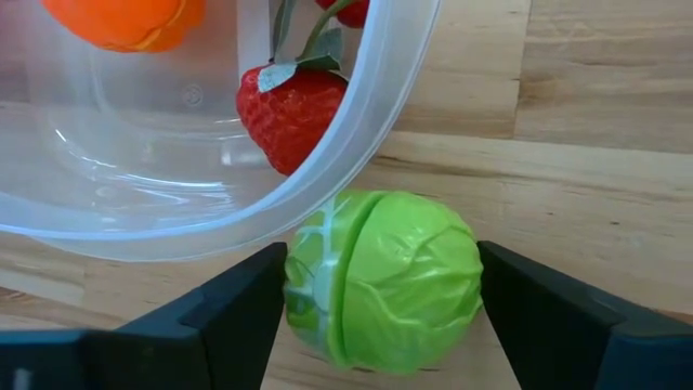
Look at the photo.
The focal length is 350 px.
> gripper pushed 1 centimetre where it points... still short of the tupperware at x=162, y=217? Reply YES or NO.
YES
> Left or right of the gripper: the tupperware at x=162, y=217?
Left
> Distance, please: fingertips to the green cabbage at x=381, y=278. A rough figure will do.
About 0.03 metres
